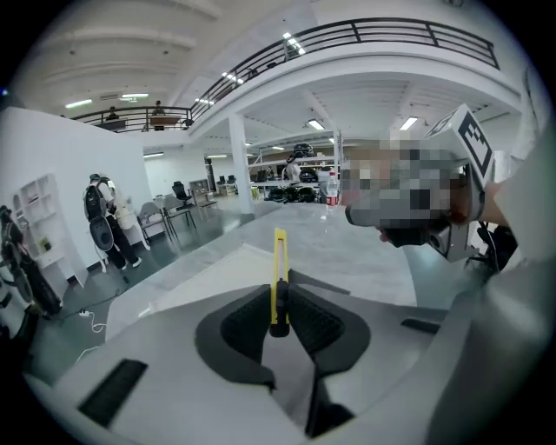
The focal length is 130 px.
Estimate the real-world distance between the box at (228, 281) and the knife at (280, 265). 0.14 m
Estimate the real-world distance between the point at (239, 187) and the point at (269, 194). 0.77 m
Estimate the real-world distance between the point at (158, 251) and the point at (248, 175). 2.38 m
Estimate the real-world distance between the point at (184, 170) and the point at (300, 154). 4.43 m
What's the z-distance of the knife at (280, 265) from the camera? 0.13 m
